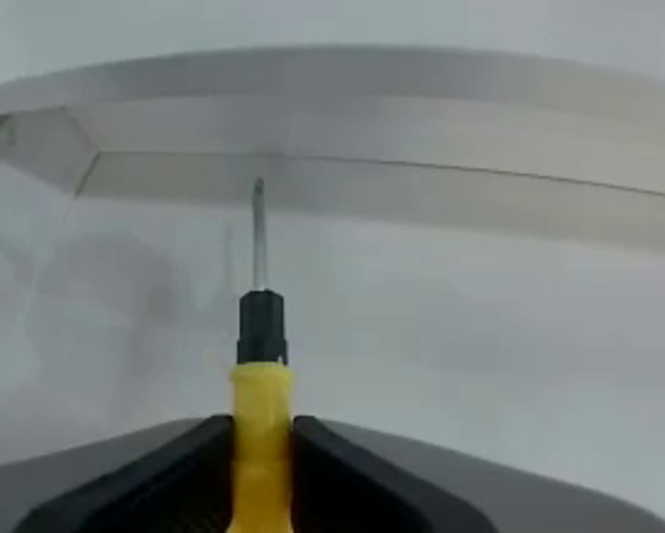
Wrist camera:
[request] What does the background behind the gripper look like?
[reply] Plain whitish-grey surfaces
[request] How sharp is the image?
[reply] Soft and slightly blurry
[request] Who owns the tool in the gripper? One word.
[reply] Unknown
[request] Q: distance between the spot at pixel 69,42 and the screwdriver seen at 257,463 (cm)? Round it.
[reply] 15
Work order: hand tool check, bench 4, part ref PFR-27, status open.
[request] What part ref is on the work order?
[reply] The part ref is PFR-27.
